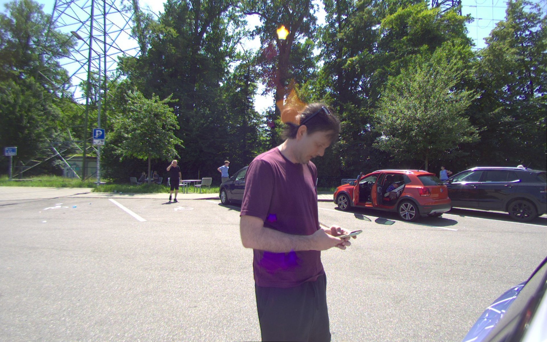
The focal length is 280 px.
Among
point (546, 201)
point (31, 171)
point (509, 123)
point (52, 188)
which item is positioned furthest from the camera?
point (31, 171)

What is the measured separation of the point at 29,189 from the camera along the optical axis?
57.4 ft

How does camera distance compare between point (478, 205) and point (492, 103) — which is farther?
point (492, 103)

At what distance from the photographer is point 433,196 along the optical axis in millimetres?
8021

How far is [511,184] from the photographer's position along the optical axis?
8600mm

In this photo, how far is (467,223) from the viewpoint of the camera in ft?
25.6

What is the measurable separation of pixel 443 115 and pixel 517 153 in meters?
8.99

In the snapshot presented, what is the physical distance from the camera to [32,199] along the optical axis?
1285 centimetres

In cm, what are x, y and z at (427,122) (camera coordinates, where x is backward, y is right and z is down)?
(-1660, 926, -255)

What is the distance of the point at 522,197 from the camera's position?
8603mm

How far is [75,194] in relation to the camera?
15.0 m

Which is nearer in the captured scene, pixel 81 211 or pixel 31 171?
pixel 81 211

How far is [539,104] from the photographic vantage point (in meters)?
22.2

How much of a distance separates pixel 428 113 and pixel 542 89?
12396 millimetres

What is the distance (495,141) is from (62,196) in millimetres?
26482

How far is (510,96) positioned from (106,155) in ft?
119

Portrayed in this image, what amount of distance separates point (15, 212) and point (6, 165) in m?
41.8

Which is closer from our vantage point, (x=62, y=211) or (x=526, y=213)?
(x=526, y=213)

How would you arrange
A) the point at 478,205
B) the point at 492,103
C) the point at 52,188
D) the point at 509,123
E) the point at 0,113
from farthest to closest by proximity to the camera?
1. the point at 0,113
2. the point at 492,103
3. the point at 509,123
4. the point at 52,188
5. the point at 478,205

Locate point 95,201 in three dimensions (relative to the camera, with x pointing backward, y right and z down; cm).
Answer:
(-1238, -766, 141)

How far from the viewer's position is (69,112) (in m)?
54.5

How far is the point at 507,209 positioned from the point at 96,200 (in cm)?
1569

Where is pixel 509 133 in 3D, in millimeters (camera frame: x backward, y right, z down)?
(-19069, 16168, -2237)
